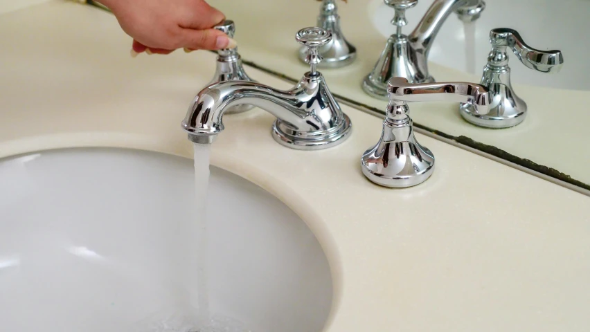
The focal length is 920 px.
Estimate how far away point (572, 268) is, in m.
0.602
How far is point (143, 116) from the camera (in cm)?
77.3
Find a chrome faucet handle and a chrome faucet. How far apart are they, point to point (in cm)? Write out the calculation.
Chrome faucet handle: at (401, 135), depth ≈ 66.4 cm
Chrome faucet: at (289, 106), depth ≈ 70.4 cm
Offset in the image plane ≈ 8.5 cm
Depth offset = 70.4 - 66.4 = 4.0 cm
Total distance = sqrt(offset in the image plane^2 + depth offset^2) = sqrt(8.5^2 + 4.0^2) = 9.4 cm
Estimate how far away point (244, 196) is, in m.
0.727
